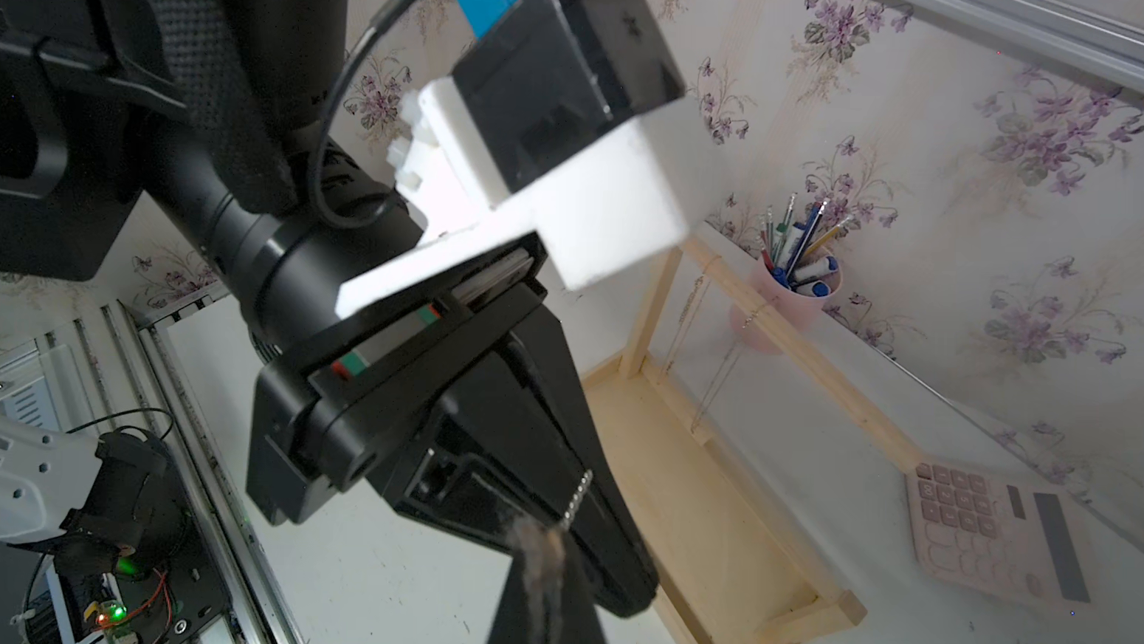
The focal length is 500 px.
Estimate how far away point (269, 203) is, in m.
0.14
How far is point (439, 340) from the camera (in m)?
0.13
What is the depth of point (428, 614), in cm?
46.1
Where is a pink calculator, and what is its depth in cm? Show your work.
Location: (997, 529)
Opposite edges: (987, 591), (1016, 478)
Size in pixels = √((1016 - 987)² + (591 - 478)²) = 117 px
True size ≈ 12.6 cm
Depth = focal length × true size / size in pixels = 500 × 12.6 / 117 = 53.8 cm
